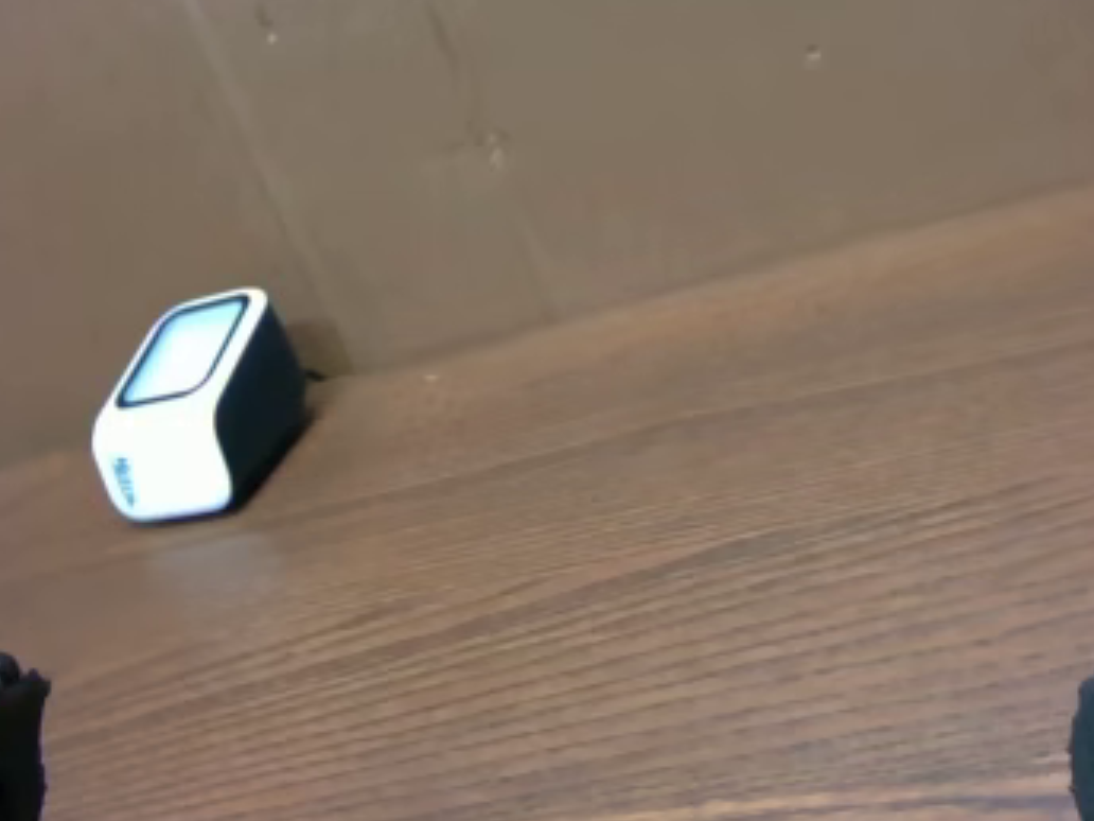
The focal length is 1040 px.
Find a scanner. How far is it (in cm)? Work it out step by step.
Pixel: (195, 402)
Endpoints: (124, 513), (275, 317)
Apparent size = √((275 - 124)² + (513 - 317)²) = 247 px
Actual size ≈ 14.0 cm
Depth = focal length · actual size / apparent size = 1040 · 14.0 / 247 = 58.9 cm
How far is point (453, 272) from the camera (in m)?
0.664
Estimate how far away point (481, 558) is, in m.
0.455
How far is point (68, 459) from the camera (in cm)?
74.7
